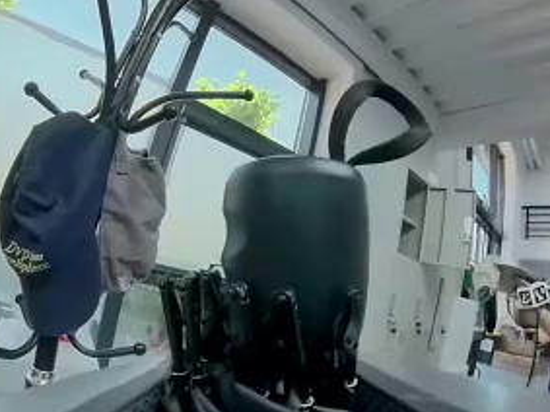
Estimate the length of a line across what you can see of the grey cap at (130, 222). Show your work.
Real size ≈ 20.6 cm
Endpoints: (117, 293), (143, 153)
Apparent size = √((143 − 117)² + (293 − 153)²) = 142 px
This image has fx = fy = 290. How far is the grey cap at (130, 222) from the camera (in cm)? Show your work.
Depth = focal length × real size / apparent size = 290 × 20.6 / 142 = 42.1 cm
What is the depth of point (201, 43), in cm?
143.0
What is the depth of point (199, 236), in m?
1.47
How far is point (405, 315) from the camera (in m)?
1.26
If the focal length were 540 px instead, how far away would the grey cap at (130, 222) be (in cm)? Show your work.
Depth = focal length × real size / apparent size = 540 × 20.6 / 142 = 78.3 cm
